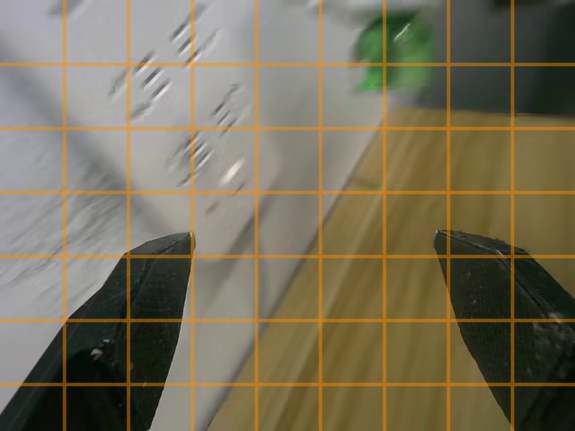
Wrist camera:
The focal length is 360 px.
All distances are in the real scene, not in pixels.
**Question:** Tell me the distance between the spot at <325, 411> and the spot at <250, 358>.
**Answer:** 3.4 in

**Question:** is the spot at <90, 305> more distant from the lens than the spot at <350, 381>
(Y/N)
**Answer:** N

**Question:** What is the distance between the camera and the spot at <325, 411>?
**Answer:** 12.4 in

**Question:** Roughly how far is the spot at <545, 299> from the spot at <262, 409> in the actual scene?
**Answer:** 12.5 in

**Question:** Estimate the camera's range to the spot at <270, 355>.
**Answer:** 14.0 in

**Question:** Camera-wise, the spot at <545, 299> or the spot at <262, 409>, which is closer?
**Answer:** the spot at <545, 299>

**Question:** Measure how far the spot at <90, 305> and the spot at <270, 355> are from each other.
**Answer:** 12.5 in

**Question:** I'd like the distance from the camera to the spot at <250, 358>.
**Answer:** 13.9 in

